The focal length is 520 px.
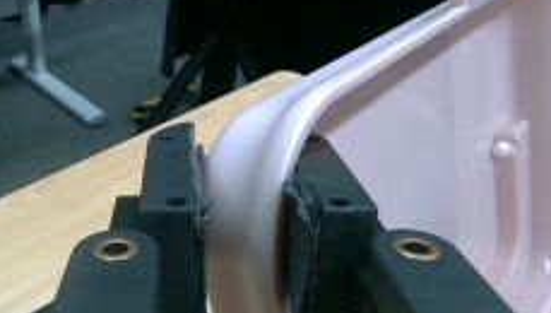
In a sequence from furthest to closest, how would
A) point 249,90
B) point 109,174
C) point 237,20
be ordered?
point 237,20 → point 249,90 → point 109,174

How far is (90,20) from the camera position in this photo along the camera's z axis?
223.7 centimetres

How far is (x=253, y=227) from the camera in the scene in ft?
0.314

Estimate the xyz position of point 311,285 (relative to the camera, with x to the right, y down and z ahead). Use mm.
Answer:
(6, 21, 87)

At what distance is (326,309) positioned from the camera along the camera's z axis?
0.289ft

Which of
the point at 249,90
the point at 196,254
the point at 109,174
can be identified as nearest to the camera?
the point at 196,254

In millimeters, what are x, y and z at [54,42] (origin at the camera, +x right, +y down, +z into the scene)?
(-898, -466, 2027)

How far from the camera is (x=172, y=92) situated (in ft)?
5.051

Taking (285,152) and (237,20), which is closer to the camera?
(285,152)

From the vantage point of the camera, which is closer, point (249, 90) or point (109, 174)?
point (109, 174)

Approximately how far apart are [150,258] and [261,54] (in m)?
1.547

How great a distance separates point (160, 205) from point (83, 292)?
0.022m

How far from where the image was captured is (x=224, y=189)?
99 millimetres

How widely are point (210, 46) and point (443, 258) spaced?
150.9cm

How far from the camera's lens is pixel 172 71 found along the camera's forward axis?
1.523 m

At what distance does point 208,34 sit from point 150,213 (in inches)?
59.53

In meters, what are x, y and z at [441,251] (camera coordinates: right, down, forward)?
(0.024, 0.014, 0.080)

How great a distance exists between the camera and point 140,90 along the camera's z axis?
1.847 metres

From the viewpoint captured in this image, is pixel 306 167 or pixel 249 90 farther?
pixel 249 90

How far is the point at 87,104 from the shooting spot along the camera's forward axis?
1641 mm

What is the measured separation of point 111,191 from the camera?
464mm

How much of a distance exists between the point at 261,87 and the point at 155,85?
1.304 meters

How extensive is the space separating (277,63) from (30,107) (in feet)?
2.730
